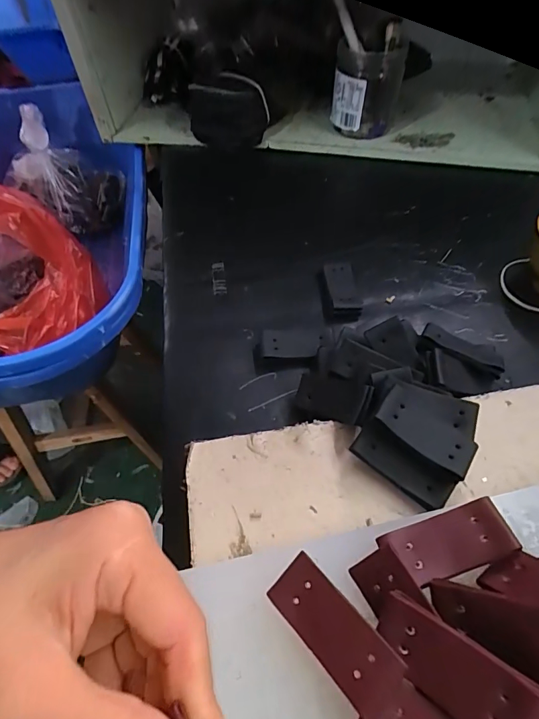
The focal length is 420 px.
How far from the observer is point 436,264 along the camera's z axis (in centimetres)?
41.8

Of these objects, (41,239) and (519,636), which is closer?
(519,636)

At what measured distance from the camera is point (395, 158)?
0.54 m

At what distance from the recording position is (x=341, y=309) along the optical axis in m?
0.37

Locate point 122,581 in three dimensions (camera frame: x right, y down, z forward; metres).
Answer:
(-0.045, 0.068, 0.127)

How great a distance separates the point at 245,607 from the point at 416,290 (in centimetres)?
30.8

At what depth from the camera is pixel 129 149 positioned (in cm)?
61.1

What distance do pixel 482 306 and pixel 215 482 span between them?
0.947 feet

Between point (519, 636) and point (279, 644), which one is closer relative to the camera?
point (519, 636)

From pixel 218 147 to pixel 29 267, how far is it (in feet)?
1.11

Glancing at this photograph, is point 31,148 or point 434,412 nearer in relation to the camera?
point 434,412

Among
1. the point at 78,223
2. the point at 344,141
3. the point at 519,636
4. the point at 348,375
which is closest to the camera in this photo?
the point at 519,636

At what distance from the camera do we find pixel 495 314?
0.38 m

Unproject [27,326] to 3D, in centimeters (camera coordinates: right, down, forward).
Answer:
(-24.1, -3.2, 41.4)

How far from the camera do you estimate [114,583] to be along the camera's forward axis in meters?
0.13

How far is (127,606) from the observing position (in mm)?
127

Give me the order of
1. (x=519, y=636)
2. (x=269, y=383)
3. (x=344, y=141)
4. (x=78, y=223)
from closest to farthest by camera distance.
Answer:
(x=519, y=636) < (x=269, y=383) < (x=344, y=141) < (x=78, y=223)

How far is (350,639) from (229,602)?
59 mm

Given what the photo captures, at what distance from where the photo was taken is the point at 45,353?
1.258ft

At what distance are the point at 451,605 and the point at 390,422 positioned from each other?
0.10 m

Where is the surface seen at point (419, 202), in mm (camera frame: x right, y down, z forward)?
(172, -180, 479)

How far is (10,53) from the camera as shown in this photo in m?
1.39

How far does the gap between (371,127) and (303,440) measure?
462 mm
